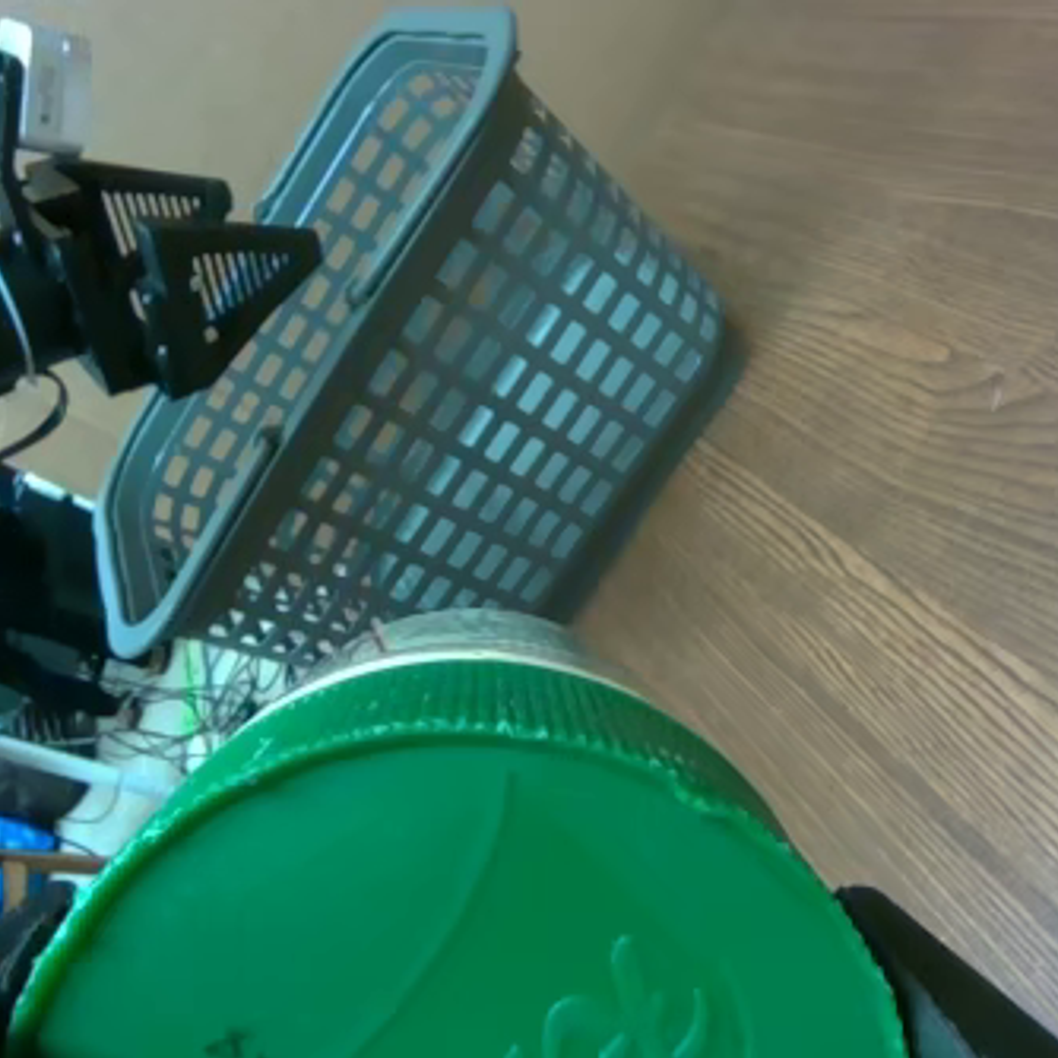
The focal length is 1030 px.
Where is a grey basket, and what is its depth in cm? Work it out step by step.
Location: (422, 454)
Opposite edges: (269, 655), (585, 150)
Apparent size = sqrt((585 - 269)**2 + (655 - 150)**2) = 596 px
Actual size ~ 35.4 cm
Distance from the camera = focal length * actual size / apparent size = 1030 * 35.4 / 596 = 61.2 cm
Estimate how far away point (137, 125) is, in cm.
88.3
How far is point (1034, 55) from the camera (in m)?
0.63
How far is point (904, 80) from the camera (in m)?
0.71
